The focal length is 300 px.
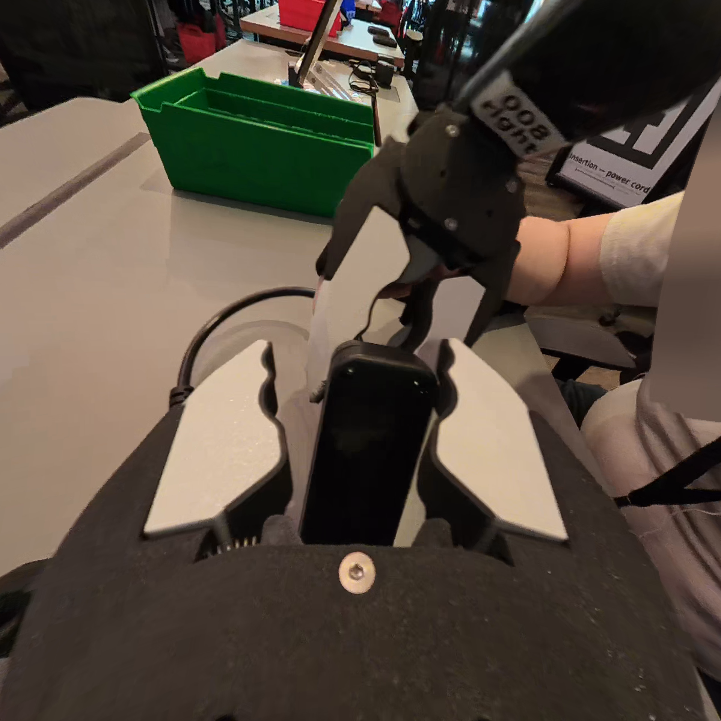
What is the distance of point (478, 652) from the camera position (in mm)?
41

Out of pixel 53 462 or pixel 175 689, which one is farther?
pixel 53 462

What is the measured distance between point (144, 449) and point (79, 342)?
25.8 cm

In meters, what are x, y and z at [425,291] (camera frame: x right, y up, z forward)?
(0.032, 0.035, 0.152)

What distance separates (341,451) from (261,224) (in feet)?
1.30

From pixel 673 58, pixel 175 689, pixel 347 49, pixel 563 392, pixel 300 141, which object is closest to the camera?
pixel 175 689

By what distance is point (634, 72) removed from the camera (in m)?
0.08

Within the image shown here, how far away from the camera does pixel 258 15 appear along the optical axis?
147.4 centimetres

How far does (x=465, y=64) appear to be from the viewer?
1666mm

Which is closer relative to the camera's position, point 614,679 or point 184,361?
point 614,679

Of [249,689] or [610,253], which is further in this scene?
[610,253]

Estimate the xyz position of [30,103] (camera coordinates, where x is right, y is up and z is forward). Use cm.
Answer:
(-116.3, 90.6, 106.6)

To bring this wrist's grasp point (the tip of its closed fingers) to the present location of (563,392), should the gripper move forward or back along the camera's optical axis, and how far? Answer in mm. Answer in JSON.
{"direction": "forward", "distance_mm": 344}

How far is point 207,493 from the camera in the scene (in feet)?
0.21

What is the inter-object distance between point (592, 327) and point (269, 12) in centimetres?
221.6

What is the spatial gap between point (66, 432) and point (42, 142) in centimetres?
51.3

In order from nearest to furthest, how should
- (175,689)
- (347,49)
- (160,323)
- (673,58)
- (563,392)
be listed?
(175,689)
(673,58)
(160,323)
(563,392)
(347,49)

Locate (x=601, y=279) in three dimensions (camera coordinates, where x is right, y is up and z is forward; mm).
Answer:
(266, 90, 333)

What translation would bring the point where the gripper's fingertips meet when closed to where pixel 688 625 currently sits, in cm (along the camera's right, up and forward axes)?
(30.8, -25.6, 13.9)

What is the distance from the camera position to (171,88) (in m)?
0.41

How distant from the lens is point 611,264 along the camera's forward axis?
0.32 metres

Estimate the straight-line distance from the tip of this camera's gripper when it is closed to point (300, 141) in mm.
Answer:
349

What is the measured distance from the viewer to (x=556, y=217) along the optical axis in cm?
249.3

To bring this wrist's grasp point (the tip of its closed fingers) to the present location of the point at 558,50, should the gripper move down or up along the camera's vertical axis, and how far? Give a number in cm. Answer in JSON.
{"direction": "up", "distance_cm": 8.5}

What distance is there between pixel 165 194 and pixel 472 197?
45.0 cm

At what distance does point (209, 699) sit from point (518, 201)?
197 mm

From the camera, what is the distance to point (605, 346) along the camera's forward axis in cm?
56.6
